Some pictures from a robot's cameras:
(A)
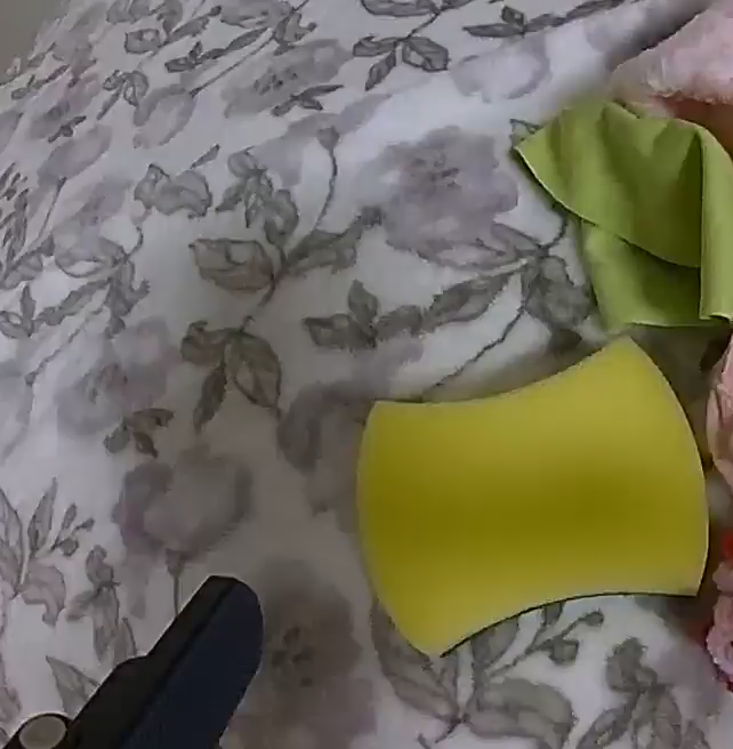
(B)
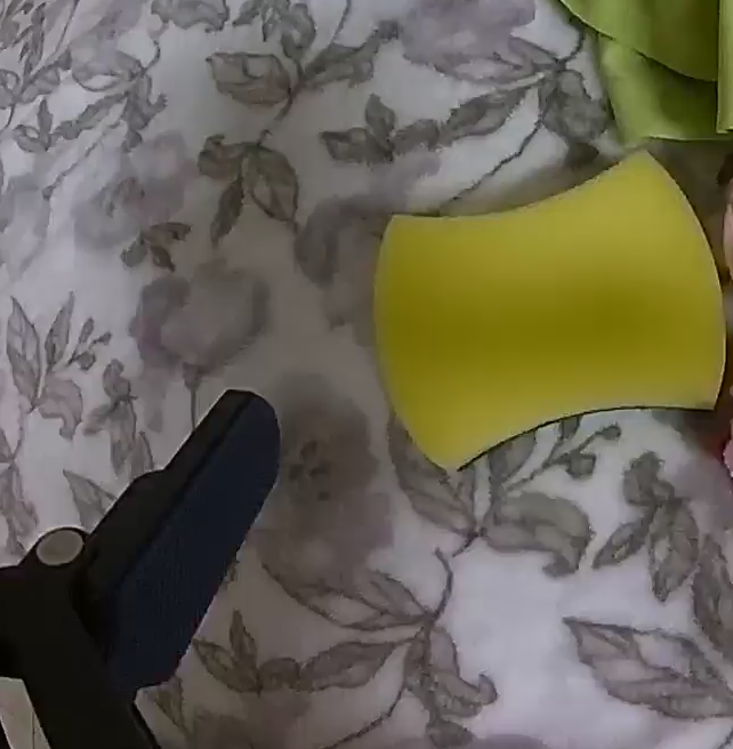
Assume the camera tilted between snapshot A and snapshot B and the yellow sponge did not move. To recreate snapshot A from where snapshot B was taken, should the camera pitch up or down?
up
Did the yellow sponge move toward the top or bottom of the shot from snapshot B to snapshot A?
bottom
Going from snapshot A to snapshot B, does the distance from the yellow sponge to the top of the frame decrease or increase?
decrease
